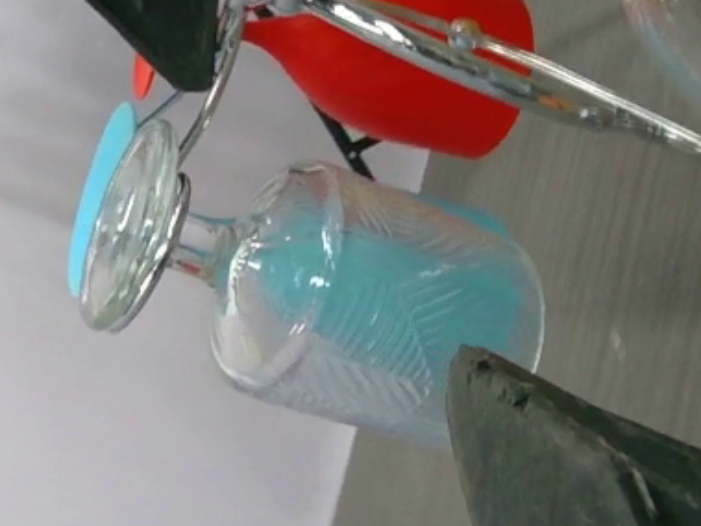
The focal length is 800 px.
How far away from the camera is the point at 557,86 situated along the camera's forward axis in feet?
0.92

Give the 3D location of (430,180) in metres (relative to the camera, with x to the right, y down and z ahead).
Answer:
(0.077, -0.084, 0.839)

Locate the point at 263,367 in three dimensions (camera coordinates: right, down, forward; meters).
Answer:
(-0.023, 0.027, 0.206)

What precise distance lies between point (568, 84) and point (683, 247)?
0.867ft

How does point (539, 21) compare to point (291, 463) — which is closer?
point (539, 21)

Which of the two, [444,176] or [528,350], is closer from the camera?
[528,350]

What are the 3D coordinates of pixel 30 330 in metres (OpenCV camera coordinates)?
(-0.303, 0.064, 0.722)

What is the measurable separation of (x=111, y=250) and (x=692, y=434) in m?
0.37

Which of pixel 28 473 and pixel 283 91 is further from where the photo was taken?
pixel 283 91

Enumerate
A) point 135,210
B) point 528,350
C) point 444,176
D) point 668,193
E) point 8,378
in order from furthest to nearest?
point 444,176 → point 8,378 → point 668,193 → point 528,350 → point 135,210

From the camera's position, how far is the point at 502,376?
12.6 cm

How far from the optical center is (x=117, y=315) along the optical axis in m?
0.19

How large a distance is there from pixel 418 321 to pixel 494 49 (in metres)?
0.11

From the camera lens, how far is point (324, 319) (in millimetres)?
198

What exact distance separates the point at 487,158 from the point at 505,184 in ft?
0.15

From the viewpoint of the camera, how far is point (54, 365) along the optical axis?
2.394 ft

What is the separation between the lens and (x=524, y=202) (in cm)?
67.4

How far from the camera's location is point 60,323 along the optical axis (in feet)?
2.40

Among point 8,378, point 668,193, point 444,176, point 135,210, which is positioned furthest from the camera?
point 444,176

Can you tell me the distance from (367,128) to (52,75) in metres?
0.47

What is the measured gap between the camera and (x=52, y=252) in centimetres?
73.2

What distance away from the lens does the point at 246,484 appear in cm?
80.0

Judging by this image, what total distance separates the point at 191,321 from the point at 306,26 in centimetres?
48.6
